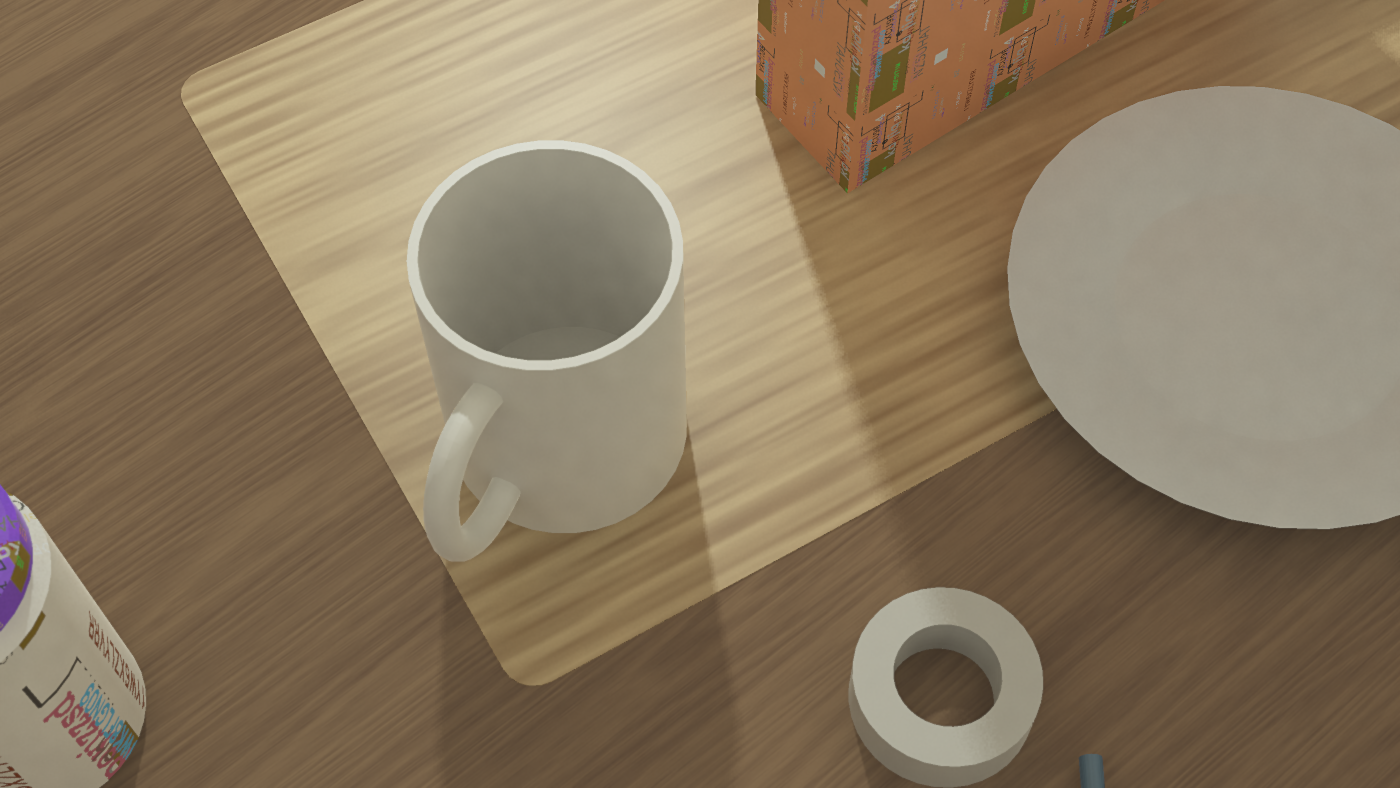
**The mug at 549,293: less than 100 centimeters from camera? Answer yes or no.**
Yes.

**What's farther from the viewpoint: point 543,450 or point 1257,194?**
point 1257,194

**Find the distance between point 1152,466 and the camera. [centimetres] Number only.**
59.9

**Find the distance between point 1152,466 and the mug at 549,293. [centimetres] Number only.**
19.9

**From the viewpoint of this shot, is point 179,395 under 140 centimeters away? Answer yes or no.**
Yes.

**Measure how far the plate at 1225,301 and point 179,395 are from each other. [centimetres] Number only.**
35.0

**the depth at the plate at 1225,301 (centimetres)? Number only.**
64.2

